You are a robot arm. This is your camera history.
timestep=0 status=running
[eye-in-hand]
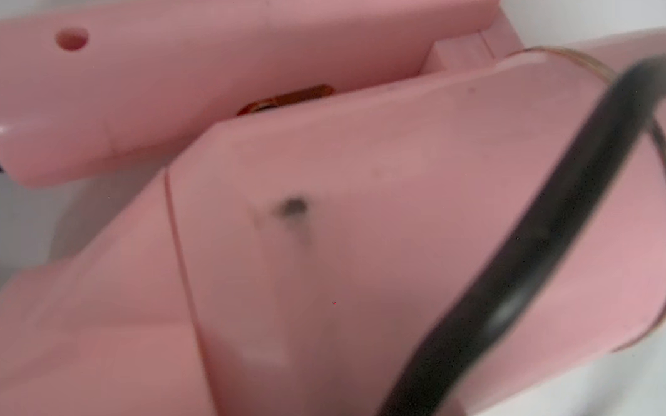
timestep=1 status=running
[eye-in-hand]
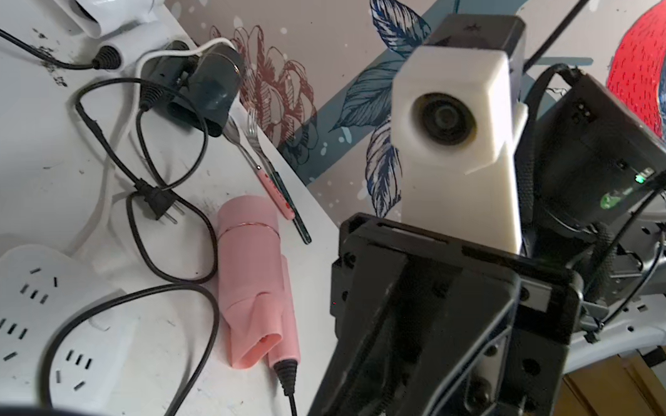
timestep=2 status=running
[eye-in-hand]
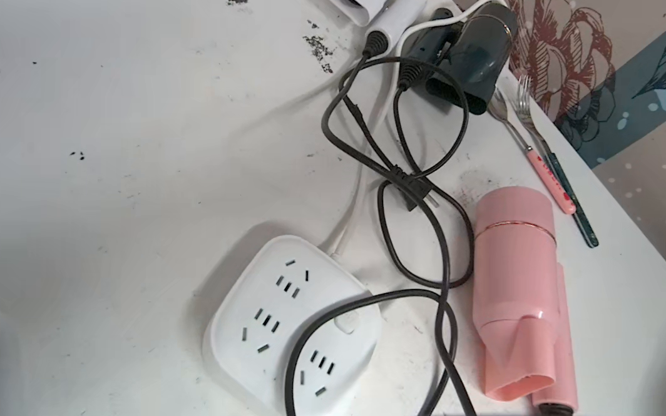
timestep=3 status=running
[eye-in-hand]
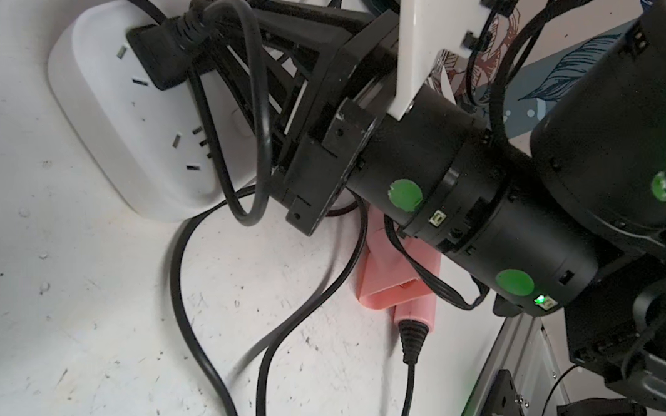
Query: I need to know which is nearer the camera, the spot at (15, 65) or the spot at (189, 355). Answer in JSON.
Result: {"answer": "spot at (15, 65)"}
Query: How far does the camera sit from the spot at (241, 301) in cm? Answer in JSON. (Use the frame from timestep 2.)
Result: {"answer_cm": 25.6}
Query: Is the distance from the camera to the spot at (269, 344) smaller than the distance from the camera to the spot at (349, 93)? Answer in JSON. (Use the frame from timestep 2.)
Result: {"answer": true}
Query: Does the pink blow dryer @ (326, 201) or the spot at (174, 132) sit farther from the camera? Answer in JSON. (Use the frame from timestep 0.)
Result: {"answer": "spot at (174, 132)"}
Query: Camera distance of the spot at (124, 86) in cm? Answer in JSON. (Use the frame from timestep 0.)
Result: {"answer_cm": 8.1}
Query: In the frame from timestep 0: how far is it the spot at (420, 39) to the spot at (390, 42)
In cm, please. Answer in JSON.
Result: {"answer_cm": 0.8}
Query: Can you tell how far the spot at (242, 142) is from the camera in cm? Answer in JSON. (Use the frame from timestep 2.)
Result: {"answer_cm": 34.5}
